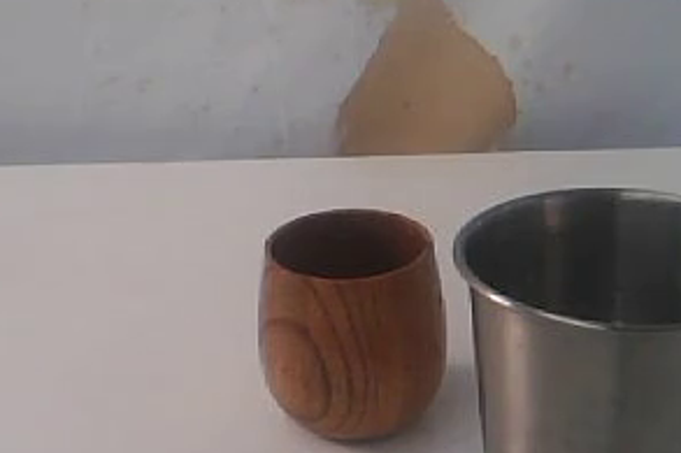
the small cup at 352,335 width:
0.067 metres
